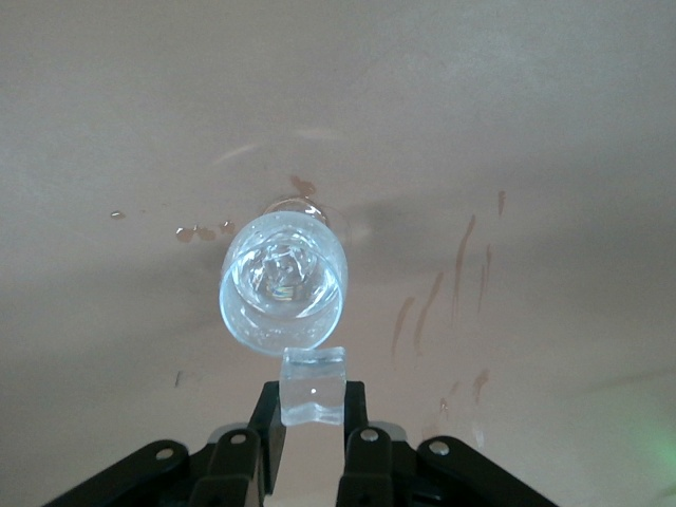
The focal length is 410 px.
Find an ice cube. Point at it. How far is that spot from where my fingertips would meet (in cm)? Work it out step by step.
Where the fingertips would meet: pixel (313, 404), depth ≈ 16.4 cm
Ice cube: pixel (313, 386), depth ≈ 14.7 cm
Ahead = object depth − fingertip depth = 14.7 − 16.4 = -1.7 cm
Right of the fingertips ≈ 0.1 cm
Down from the fingertips ≈ -1.3 cm
Distance = √(ahead² + right² + down²) = √((-1.7)² + 0.1² + (-1.3)²) = 2.1 cm
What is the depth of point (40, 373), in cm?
41.4
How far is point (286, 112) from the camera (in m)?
0.373
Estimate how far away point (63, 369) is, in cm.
41.4
